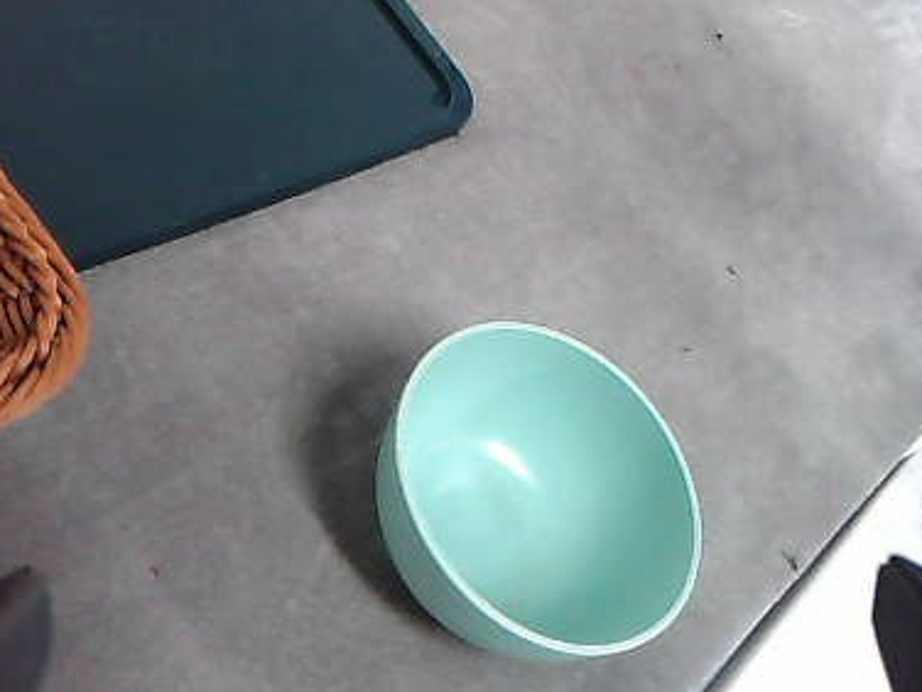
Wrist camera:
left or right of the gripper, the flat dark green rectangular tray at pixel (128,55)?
left

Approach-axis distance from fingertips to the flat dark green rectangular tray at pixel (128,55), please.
34.9 cm

